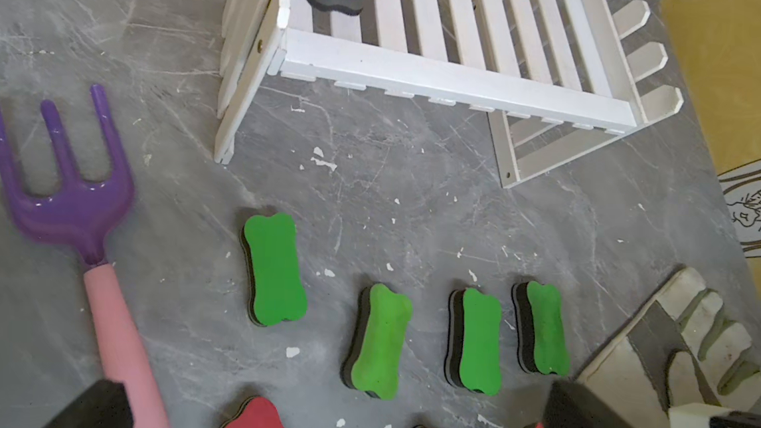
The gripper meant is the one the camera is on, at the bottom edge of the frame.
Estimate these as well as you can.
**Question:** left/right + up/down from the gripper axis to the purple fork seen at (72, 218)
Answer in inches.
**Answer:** The alignment correction needed for the purple fork seen at (72, 218) in the gripper frame is 6.5 inches to the left and 2.9 inches down.

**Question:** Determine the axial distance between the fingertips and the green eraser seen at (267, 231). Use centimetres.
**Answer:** Around 20.2 centimetres to go.

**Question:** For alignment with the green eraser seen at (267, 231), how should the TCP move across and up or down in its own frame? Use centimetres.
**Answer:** The gripper should go 4.5 centimetres to the left and 10.4 centimetres down.

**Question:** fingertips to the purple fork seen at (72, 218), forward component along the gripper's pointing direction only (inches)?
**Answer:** Around 6.9 inches forward.

